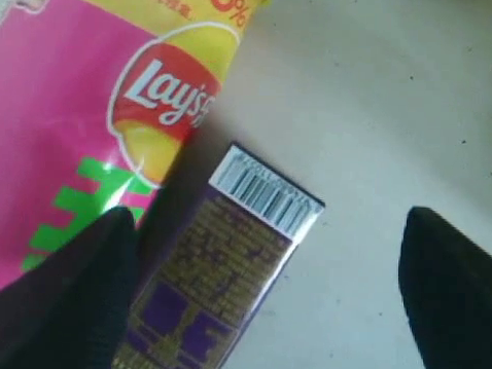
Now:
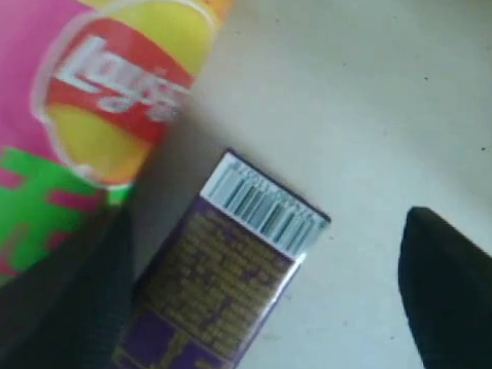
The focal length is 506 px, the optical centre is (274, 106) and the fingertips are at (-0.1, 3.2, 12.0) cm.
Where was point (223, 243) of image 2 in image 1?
[230, 225]
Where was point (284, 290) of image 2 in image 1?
[283, 267]
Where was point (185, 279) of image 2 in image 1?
[196, 257]
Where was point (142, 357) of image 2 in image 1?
[159, 327]
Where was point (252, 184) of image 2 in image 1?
[255, 173]
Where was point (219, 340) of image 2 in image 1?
[227, 311]
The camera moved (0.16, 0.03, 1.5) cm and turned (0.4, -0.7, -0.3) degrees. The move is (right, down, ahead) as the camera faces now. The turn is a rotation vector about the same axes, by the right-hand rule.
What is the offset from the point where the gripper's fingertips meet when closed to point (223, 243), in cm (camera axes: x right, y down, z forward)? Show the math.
In image 1: (230, 225)
Lens distortion: small
Without the rotation = (230, 225) rotated by (-0.4, 0.7, 0.3) degrees = (236, 228)
Shift in y = 228 - 243 = -15 px
Pixels from centre = 228 - 106 = 122 px
Depth = (focal length · move down - pixels from centre · move ahead) / shift = (506 · 0.03 - 122 · 1.5) / (-15) = (15.18 - 183) / (-15) = -167.82 / (-15) = 11.2 cm
Right of the camera = (x - centre x) · depth / focal length = (223 - 274) · 11.2 / 506 = -1.1 cm
Down from the camera = (y - centre y) · depth / focal length = (243 - 106) · 11.2 / 506 = 3.0 cm
Offset = (right, down, depth) - fingertips = (-1.1, 3.0, 11.2) - (-0.1, 3.2, 12.0) = (-1.0, -0.2, -0.8) cm
Would the fingertips close on that exact spot? yes
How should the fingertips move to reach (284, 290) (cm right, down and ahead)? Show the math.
In image 1: (283, 267)
Lens distortion: small
Without the rotation = (283, 267) rotated by (-0.4, 0.7, 0.3) degrees = (288, 271)
Shift in y = 271 - 290 = -19 px
Pixels from centre = 271 - 106 = 165 px
Depth = (focal length · move down - pixels from centre · move ahead) / shift = (506 · 0.03 - 165 · 1.5) / (-19) = (15.18 - 247.5) / (-19) = -232.32 / (-19) = 12.2 cm
Right of the camera = (x - centre x) · depth / focal length = (284 - 274) · 12.2 / 506 = 0.2 cm
Down from the camera = (y - centre y) · depth / focal length = (290 - 106) · 12.2 / 506 = 4.4 cm
Offset = (right, down, depth) - fingertips = (0.2, 4.4, 12.2) - (-0.1, 3.2, 12.0) = (0.3, 1.2, 0.2) cm
Would the fingertips close on that exact spot? maybe
